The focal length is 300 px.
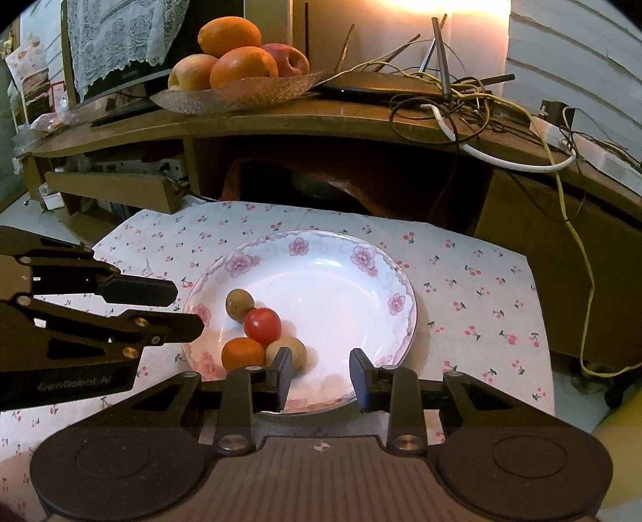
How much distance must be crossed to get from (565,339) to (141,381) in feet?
1.758

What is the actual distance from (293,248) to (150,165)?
335 mm

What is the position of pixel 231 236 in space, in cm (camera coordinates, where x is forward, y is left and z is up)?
(34.9, 11.3, 5.7)

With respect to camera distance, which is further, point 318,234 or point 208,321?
point 318,234

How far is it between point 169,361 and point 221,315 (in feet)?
0.207

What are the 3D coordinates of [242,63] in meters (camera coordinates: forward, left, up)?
(0.260, 0.093, 0.249)

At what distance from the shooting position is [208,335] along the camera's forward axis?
0.224 meters

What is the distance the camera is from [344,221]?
35.3cm

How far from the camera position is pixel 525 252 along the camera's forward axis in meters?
0.302

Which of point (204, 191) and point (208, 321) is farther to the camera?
point (204, 191)

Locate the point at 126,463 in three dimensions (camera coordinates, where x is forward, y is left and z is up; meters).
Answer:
(0.039, 0.037, -0.034)

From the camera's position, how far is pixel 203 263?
0.313 meters

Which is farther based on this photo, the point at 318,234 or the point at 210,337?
the point at 318,234

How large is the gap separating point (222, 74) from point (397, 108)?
21.1cm

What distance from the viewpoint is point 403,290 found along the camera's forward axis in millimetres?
229

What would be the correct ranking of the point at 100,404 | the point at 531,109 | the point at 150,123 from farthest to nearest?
the point at 531,109, the point at 150,123, the point at 100,404

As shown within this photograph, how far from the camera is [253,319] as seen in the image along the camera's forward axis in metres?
0.215

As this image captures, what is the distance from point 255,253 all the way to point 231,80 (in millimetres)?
205

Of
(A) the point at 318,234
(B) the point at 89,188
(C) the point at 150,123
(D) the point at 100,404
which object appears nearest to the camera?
(D) the point at 100,404

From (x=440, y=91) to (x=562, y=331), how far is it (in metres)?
0.398

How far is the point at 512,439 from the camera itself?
0.048 m

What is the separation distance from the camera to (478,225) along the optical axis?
1.040ft

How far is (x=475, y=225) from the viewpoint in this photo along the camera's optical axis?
0.323 m
